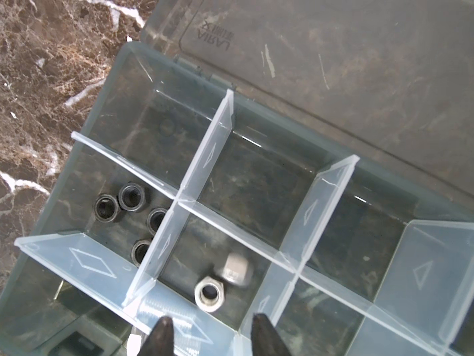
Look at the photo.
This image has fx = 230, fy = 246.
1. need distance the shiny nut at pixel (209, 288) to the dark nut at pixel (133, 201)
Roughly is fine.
3 inches
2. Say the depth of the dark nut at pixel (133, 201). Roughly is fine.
7 inches
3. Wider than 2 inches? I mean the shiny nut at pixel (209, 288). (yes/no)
no
